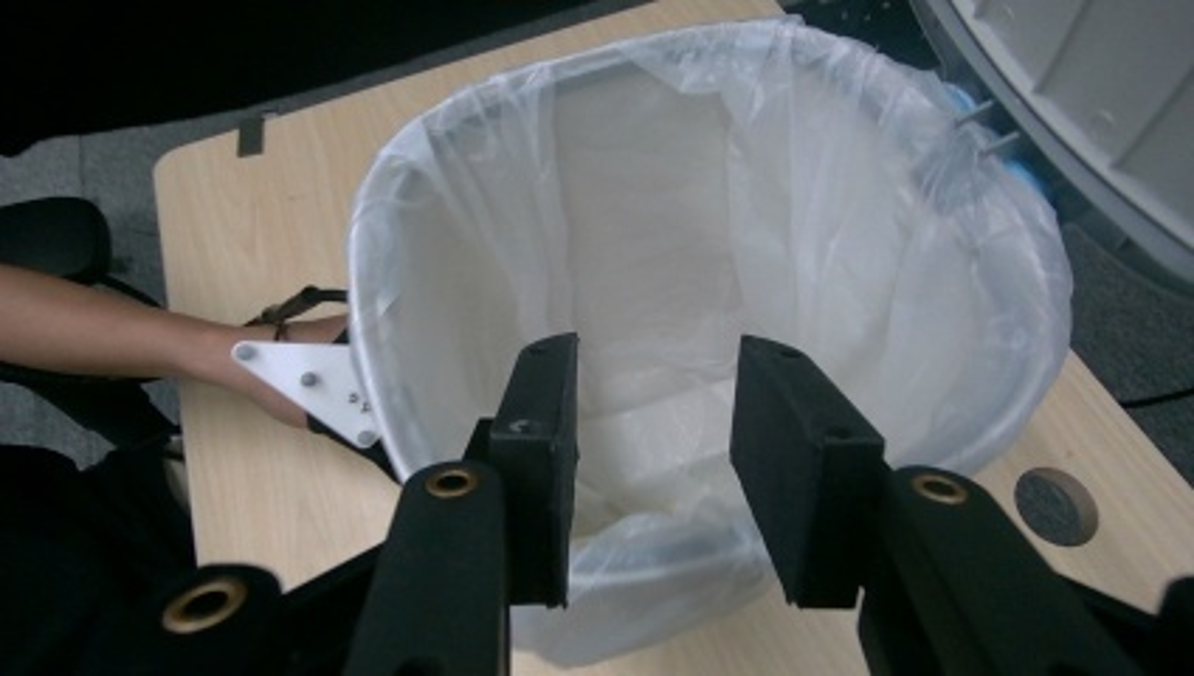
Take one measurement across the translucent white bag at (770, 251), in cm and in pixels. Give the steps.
True span ≈ 20.4 cm
Edge pixels: (395, 464), (981, 133)
Span in the image = √((981 - 395)² + (464 - 133)²) = 673 px
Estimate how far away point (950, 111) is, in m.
0.202
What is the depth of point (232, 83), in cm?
117.6
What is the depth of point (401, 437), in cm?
16.8
